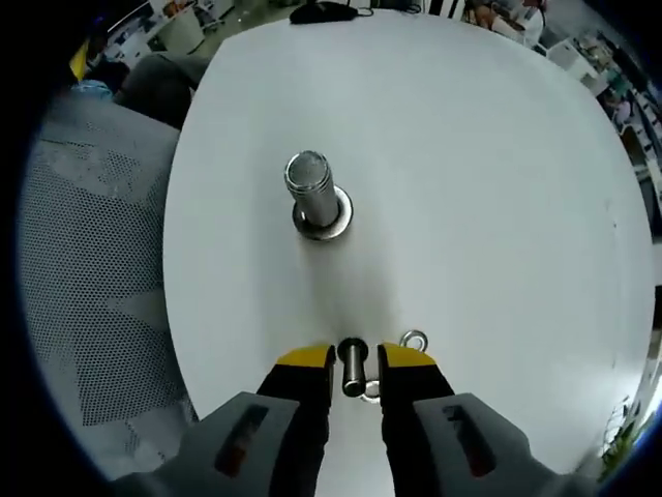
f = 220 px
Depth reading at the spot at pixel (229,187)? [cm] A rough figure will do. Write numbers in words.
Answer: Fifteen centimetres.
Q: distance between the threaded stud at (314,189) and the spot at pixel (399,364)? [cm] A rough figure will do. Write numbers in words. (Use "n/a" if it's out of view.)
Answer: Eight centimetres.
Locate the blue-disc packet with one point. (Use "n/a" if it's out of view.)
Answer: n/a
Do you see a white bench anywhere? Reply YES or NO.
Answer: YES.
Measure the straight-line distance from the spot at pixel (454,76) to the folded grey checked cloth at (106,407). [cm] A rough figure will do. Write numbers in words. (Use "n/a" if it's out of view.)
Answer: n/a
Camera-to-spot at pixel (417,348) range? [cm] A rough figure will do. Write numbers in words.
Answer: Thirteen centimetres.
